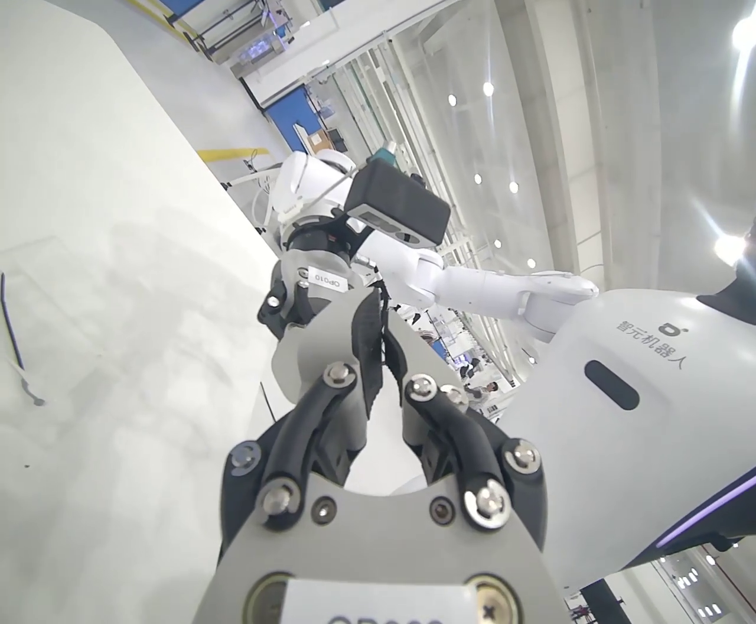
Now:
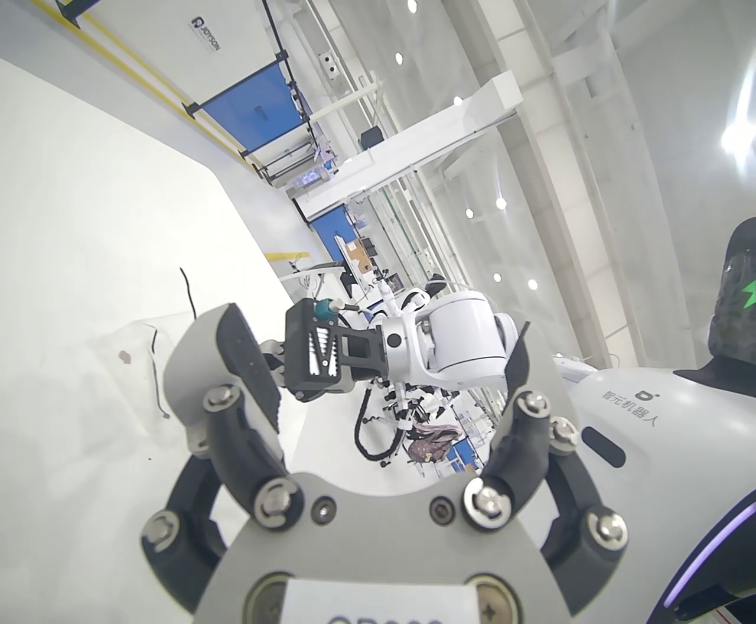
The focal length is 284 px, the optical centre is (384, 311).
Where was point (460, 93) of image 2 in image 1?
out of view
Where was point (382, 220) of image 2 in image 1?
[351, 106]
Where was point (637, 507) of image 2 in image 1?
[646, 456]
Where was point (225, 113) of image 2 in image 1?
out of view
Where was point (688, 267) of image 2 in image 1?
[673, 174]
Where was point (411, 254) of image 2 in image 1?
hidden
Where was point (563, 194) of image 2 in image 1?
[558, 80]
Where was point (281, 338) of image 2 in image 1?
[228, 260]
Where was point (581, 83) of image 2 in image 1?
out of view
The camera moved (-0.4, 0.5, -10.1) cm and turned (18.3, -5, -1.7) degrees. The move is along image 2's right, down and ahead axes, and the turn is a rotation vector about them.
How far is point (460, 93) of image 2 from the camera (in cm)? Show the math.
Match in image 1: out of view, so can't triangulate
Estimated depth ≈ 425.3 cm
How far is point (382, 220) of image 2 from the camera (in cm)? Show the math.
Match in image 1: (351, 106)
Lens distortion: small
Without the rotation = (351, 106) rotated by (-18.3, 5, 1.7) degrees = (383, 222)
Disparity in y = 222 − 220 = 2 px, too small to triangulate
Estimated depth ≈ 619.7 cm
